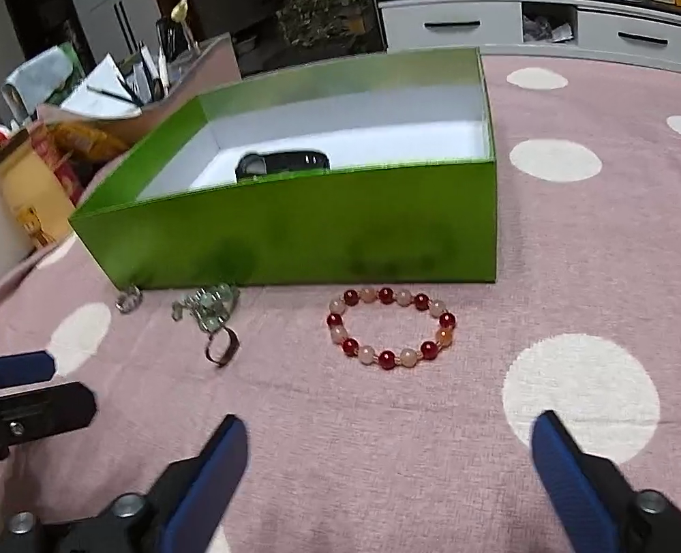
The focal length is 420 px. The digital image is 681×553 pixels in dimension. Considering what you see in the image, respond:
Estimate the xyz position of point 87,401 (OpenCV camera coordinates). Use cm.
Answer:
(-10.5, 4.8, 14.3)

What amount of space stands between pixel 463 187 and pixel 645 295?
11.6 cm

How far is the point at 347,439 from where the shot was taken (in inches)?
6.70

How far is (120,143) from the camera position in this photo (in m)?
0.501

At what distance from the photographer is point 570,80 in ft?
1.291

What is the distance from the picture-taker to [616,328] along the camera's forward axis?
171 mm

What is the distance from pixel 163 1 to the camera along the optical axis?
2.043 metres

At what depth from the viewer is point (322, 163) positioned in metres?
0.310

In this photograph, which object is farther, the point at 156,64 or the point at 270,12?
the point at 270,12

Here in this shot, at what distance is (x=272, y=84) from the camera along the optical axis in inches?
14.29

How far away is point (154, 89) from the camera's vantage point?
486 millimetres

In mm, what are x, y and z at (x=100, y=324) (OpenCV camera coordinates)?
(-180, 32, 275)

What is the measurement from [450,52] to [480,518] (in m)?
0.331

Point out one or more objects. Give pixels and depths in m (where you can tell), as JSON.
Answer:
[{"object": "black wristband", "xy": [281, 163], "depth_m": 0.342}, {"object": "small dark ring", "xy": [222, 349]}]

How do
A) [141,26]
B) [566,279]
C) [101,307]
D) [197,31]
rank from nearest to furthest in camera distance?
[566,279] < [101,307] < [141,26] < [197,31]

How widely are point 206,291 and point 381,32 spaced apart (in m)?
1.896

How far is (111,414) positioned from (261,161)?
0.222 metres

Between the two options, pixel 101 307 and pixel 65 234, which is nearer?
pixel 101 307
